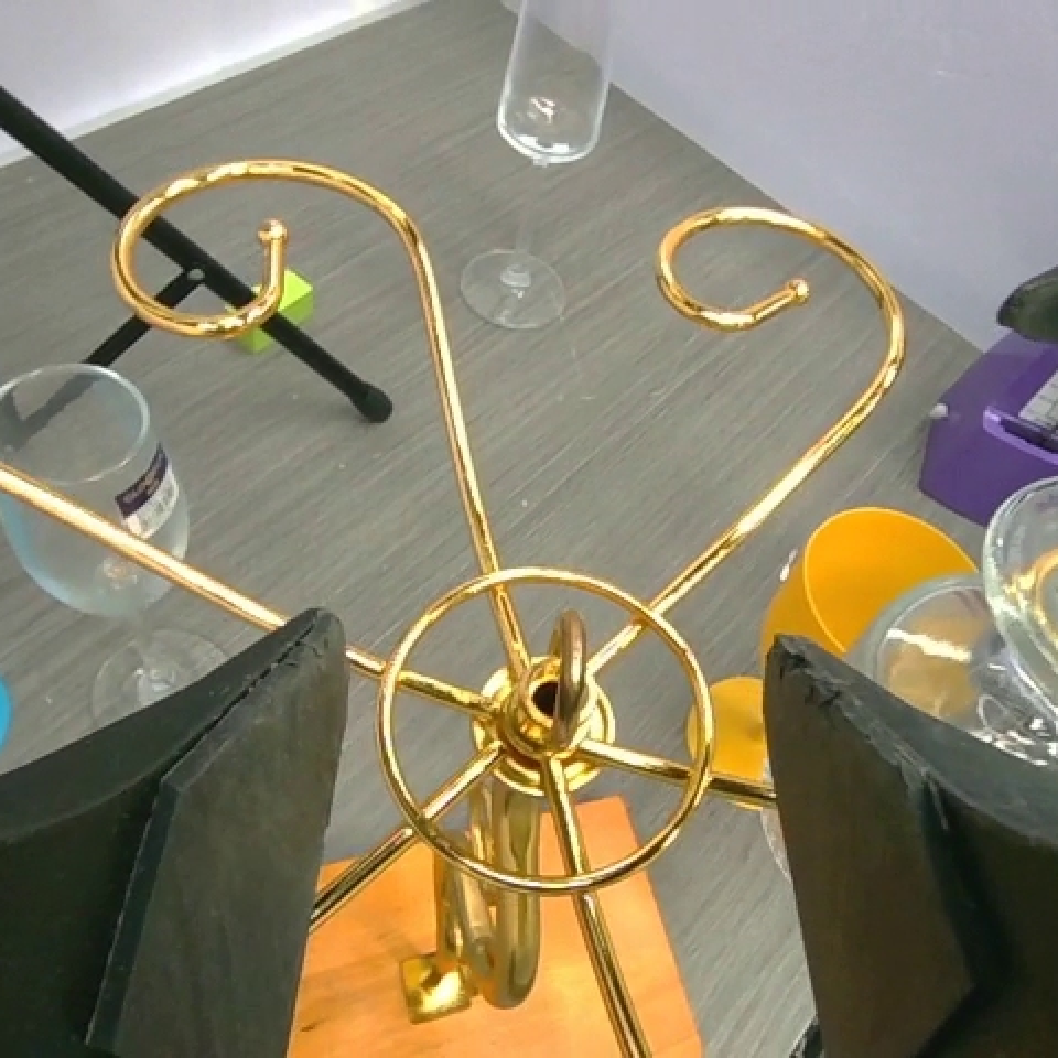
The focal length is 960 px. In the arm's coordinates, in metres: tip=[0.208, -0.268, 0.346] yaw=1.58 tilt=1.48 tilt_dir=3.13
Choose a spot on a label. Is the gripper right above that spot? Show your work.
Label: pixel (146, 501)
Where the gripper would land: (553, 657)
Offset right in the image ≈ -0.109 m
Offset up in the image ≈ 0.111 m
Image right, in the arm's axes = (cos(yaw), sin(yaw)) = (cos(1.58), sin(1.58)) = (-0.009, 1.000)
Image up, in the arm's axes = (-sin(yaw), cos(yaw)) = (-1.000, -0.009)
Move = offset right · image right + offset up · image up = -0.109 · (-0.009, 1.000) + 0.111 · (-1.000, -0.009) = (-0.110, -0.110) m
Target = tip + move = (0.208, -0.268) + (-0.110, -0.110) = (0.098, -0.378) m
Length of the move = √((-0.110)² + (-0.110)²) = 0.156 m
Lined up (within 0.02 m)? 0.156 ≥ 0.02, so no
